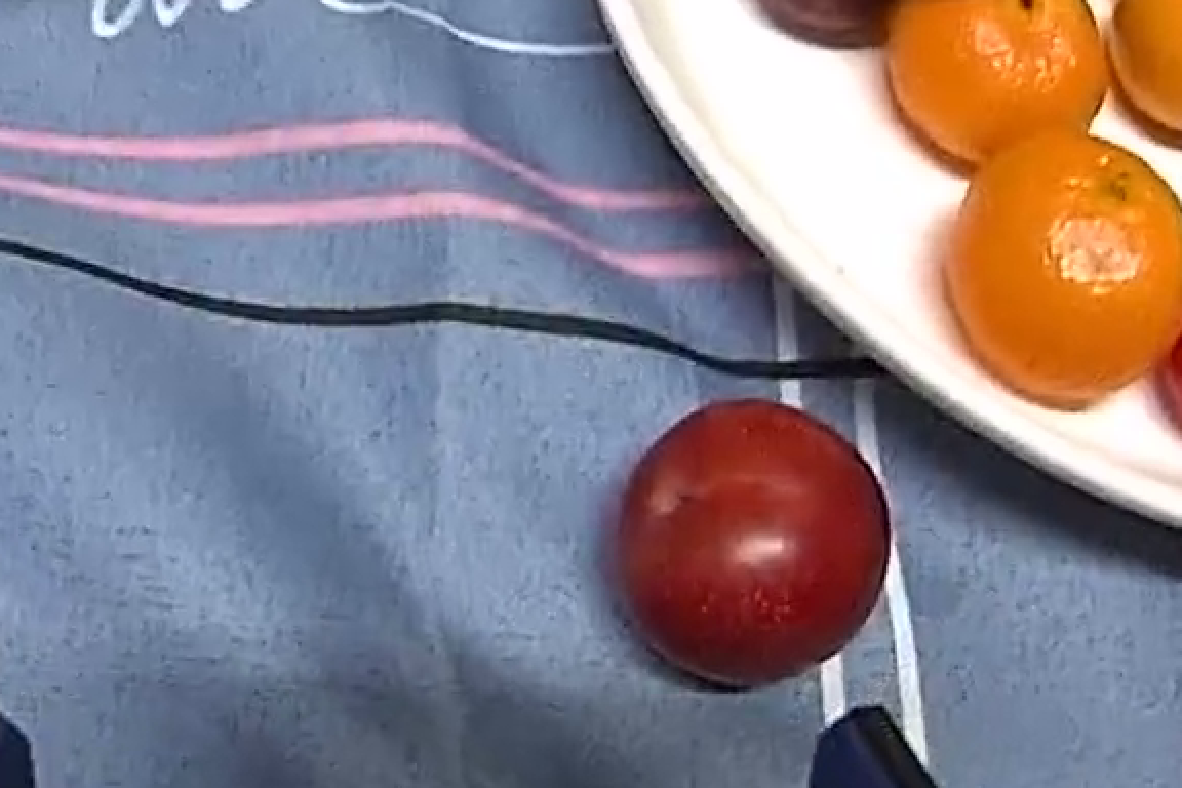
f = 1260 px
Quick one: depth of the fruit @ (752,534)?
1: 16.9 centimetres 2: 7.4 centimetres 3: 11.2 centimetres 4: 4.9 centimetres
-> 1
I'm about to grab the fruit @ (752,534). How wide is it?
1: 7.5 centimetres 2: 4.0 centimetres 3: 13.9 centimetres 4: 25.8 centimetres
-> 2
